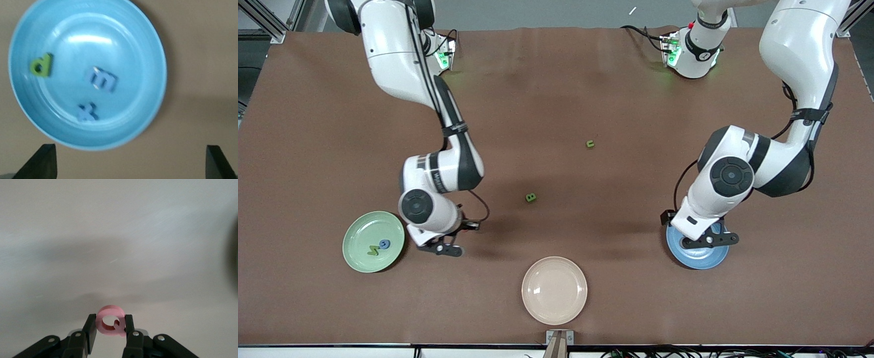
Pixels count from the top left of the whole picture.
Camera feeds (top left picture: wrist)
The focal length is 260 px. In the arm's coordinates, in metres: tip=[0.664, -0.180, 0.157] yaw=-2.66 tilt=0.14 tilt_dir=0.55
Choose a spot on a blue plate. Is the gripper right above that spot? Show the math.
Blue plate: at (88, 67)
Going straight down, the gripper lands at: (154, 104)
Error right in the image ≈ -0.087 m
Error up in the image ≈ 0.041 m
Image right, in the arm's axes = (cos(yaw), sin(yaw)) = (cos(-2.66), sin(-2.66)) = (-0.886, -0.463)
Image up, in the arm's axes = (-sin(yaw), cos(yaw)) = (0.463, -0.886)
Move = error right × image right + error up × image up = -0.087 × (-0.886, -0.463) + 0.041 × (0.463, -0.886) = (0.096, 0.004) m
Target = tip + move = (0.664, -0.180) + (0.096, 0.004) = (0.760, -0.176) m
Distance to move = √(0.096² + 0.004²) = 0.096 m
Lined up (within 0.02 m)? 0.096 ≥ 0.02, so no
